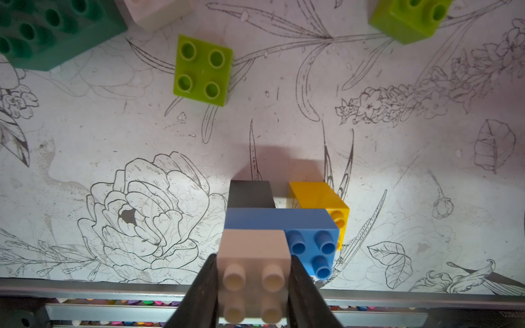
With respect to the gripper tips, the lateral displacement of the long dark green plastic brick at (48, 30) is 4.4 inches left.
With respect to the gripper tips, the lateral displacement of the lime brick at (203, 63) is 1.2 inches left.
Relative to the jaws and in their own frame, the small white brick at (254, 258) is 0.0 inches left, 0.8 inches up and 0.5 inches back.
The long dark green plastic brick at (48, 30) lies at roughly 3.9 inches from the camera.
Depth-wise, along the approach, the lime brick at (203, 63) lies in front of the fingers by 2.3 inches.
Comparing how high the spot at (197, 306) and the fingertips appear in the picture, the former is lower.
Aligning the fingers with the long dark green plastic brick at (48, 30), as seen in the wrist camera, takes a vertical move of 4.0 inches up.
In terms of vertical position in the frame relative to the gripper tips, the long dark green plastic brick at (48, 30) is further up.
